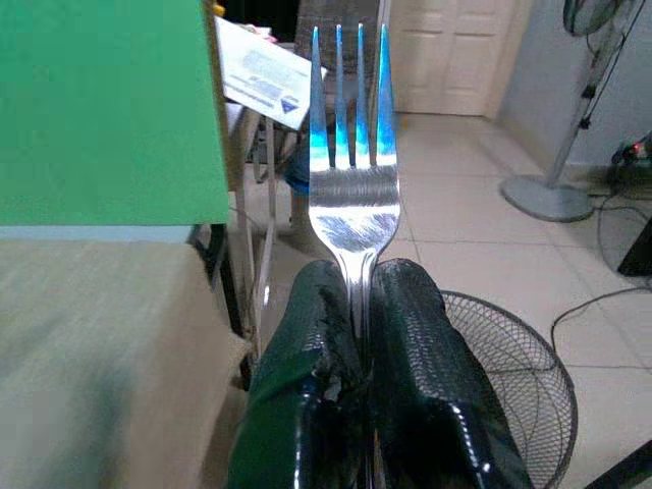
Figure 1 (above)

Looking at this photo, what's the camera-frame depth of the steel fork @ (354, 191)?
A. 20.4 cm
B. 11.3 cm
B
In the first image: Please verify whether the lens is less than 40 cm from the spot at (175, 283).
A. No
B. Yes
B
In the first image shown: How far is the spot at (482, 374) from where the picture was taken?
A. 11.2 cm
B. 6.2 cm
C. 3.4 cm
B
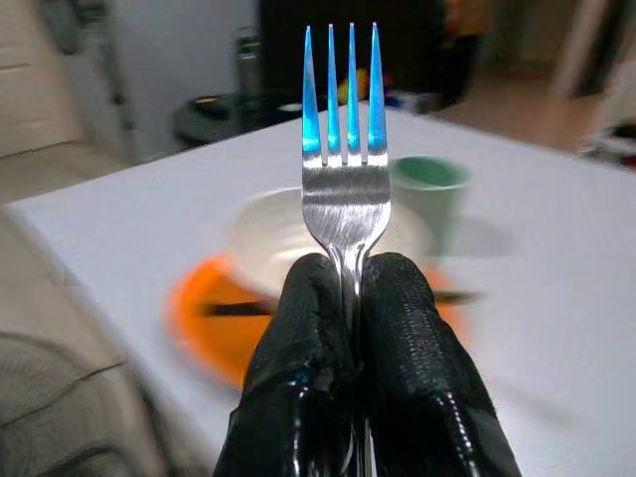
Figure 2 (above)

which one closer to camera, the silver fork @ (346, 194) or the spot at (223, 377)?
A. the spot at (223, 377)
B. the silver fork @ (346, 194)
B
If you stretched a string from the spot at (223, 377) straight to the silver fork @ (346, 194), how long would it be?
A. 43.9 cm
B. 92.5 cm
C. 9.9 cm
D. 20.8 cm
D
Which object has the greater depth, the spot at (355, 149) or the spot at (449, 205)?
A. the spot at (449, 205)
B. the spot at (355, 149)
A
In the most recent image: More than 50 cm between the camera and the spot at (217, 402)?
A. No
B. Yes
A
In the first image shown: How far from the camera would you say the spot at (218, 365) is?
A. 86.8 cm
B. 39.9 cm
B
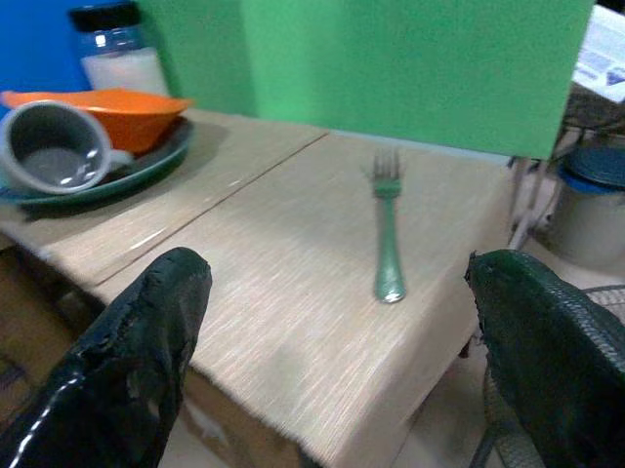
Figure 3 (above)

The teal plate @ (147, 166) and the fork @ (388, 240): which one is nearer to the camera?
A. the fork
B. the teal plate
A
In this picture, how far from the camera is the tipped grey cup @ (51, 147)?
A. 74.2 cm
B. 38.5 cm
B
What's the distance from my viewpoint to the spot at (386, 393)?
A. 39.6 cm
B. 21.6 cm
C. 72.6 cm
B
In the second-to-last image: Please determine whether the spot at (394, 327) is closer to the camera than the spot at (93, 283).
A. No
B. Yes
B
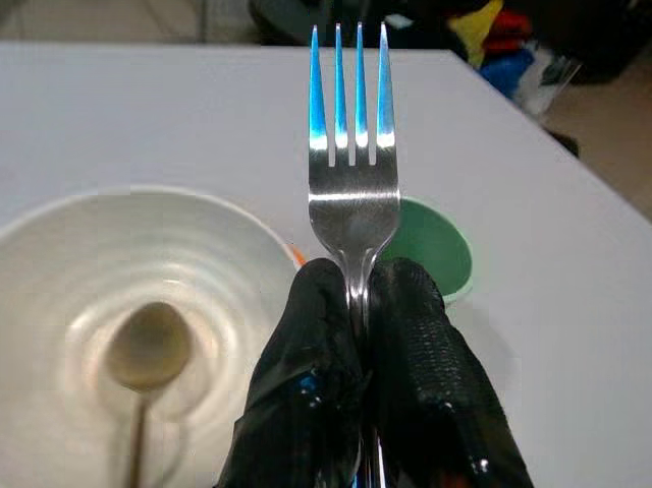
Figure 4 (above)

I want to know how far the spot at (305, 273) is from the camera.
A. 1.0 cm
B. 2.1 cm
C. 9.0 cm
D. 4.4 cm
C
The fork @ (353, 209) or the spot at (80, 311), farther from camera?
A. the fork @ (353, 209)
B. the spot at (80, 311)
B
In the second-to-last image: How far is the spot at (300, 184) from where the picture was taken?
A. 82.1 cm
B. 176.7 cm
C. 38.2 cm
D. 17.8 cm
C
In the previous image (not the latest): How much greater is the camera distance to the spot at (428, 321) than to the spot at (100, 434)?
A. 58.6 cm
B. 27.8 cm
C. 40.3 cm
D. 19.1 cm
D
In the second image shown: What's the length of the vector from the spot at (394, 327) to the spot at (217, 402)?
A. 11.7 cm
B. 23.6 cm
B
